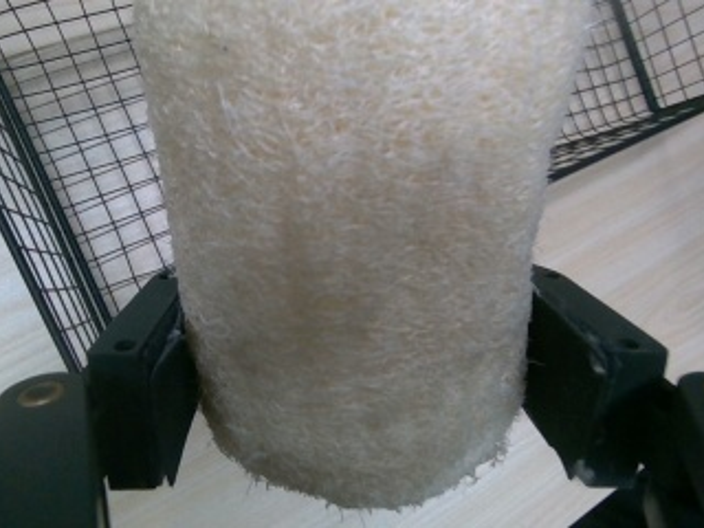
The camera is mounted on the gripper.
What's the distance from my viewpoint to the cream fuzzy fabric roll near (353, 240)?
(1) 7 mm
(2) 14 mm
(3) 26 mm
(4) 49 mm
(4) 49 mm

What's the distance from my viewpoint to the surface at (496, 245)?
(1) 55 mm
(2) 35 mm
(1) 55 mm

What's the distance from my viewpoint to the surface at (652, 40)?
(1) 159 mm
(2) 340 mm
(2) 340 mm

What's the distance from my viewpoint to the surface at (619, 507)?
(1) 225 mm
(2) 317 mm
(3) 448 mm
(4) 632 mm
(2) 317 mm

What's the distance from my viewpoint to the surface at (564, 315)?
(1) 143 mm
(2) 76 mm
(2) 76 mm

